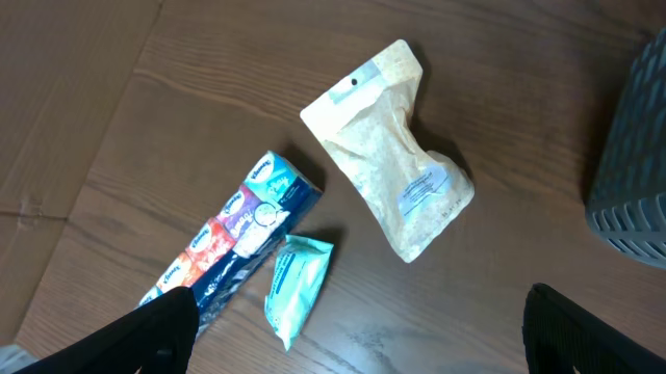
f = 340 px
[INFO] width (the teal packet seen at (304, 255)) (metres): 0.052
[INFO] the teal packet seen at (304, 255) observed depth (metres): 0.375
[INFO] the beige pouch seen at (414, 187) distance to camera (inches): 14.2
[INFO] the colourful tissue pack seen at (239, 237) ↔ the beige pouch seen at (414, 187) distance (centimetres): 20.3
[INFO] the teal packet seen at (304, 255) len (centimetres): 11.4
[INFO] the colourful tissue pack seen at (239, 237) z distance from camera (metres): 0.386
